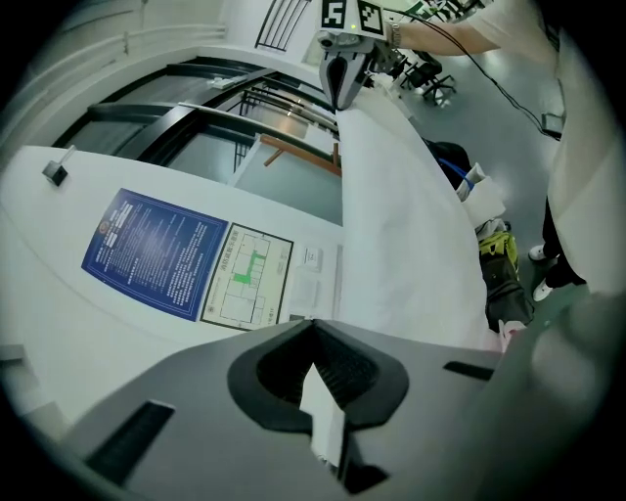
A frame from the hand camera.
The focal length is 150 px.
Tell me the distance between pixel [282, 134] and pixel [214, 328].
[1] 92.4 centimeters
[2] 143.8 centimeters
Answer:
2
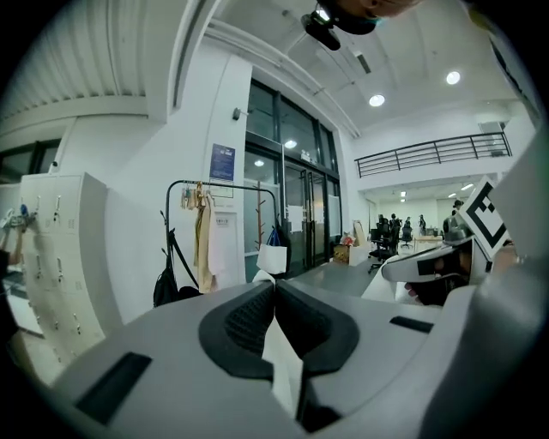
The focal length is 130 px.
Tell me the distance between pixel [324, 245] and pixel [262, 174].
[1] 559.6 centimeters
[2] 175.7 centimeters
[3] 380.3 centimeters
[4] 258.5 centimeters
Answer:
4
